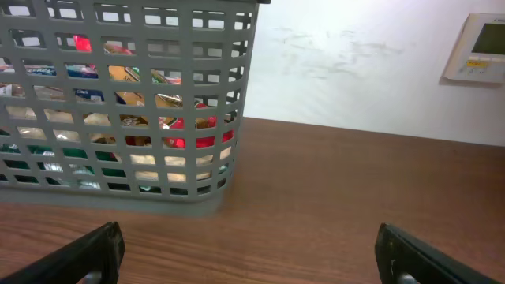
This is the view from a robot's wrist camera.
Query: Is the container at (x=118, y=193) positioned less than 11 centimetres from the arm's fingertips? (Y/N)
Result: N
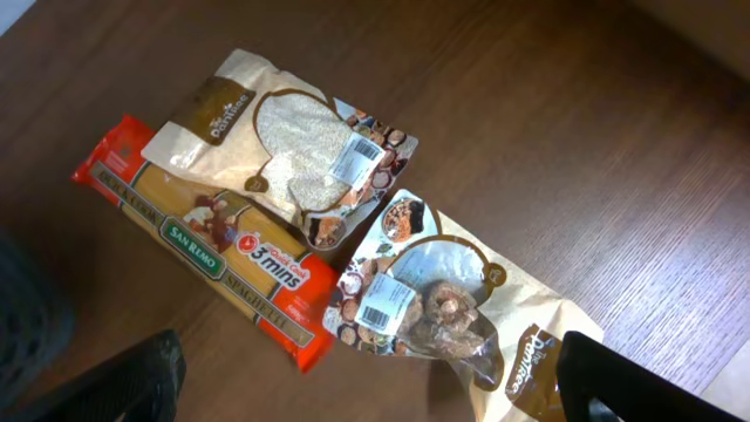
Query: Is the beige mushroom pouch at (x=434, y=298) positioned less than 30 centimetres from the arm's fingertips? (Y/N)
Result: Y
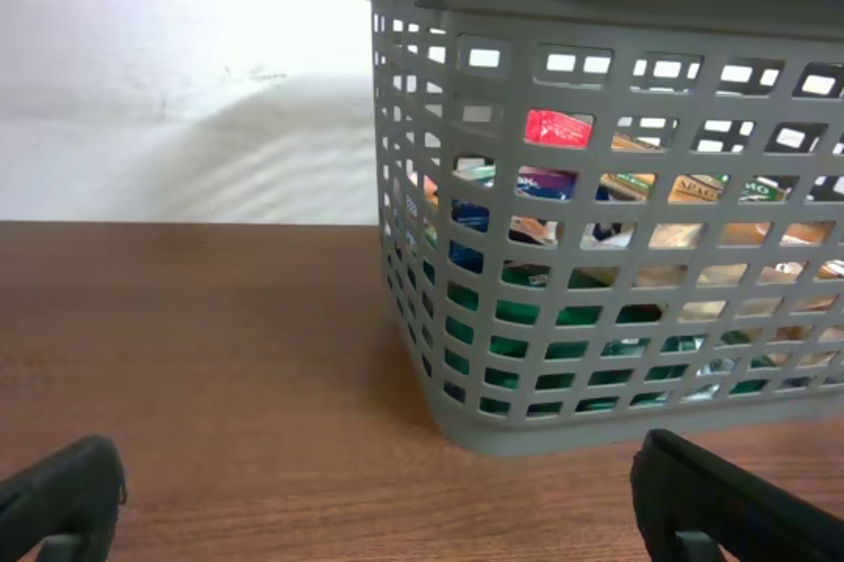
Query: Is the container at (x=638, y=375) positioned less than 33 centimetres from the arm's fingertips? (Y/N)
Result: Y
